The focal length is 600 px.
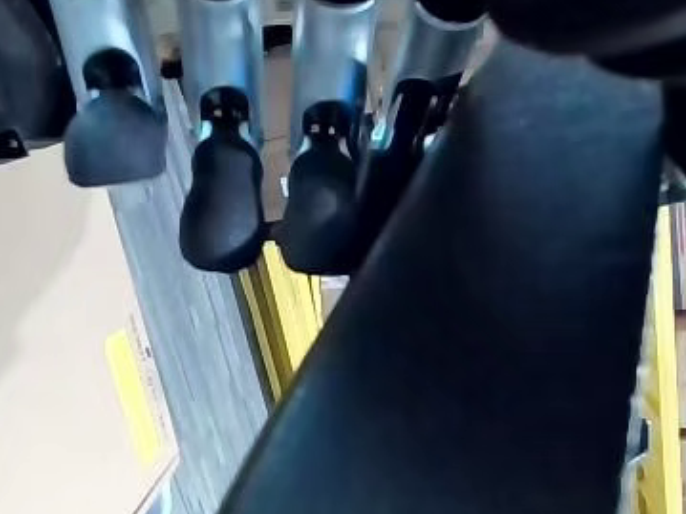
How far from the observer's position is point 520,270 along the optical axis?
82 millimetres

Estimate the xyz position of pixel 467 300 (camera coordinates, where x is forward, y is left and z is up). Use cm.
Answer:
(7.8, -1.6, -0.6)

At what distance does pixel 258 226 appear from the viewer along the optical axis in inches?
4.07

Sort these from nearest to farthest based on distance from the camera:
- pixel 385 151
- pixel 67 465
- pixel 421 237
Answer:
pixel 421 237
pixel 385 151
pixel 67 465

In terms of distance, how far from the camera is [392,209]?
96mm

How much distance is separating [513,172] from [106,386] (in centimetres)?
40.7

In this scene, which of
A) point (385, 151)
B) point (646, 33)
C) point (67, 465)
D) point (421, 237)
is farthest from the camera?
point (67, 465)

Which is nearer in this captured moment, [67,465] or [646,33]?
[646,33]

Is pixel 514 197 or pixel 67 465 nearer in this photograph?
pixel 514 197

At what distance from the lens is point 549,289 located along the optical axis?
0.261ft

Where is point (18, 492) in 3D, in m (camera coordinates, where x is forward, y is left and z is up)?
(0.325, 0.188, -0.136)

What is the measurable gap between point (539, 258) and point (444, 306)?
0.015m

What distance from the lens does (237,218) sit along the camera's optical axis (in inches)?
3.96

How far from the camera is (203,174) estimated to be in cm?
10.3

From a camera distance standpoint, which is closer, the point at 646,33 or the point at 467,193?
the point at 646,33

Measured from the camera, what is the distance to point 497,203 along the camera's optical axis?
0.088 metres

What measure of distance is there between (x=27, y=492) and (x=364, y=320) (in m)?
0.343

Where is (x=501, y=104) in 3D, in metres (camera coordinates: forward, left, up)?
(0.100, -0.025, 0.024)

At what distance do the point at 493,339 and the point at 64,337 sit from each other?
38.1 centimetres

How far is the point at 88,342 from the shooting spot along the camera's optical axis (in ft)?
1.366

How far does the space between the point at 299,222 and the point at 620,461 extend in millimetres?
57

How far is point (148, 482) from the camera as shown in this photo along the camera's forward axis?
45.9cm
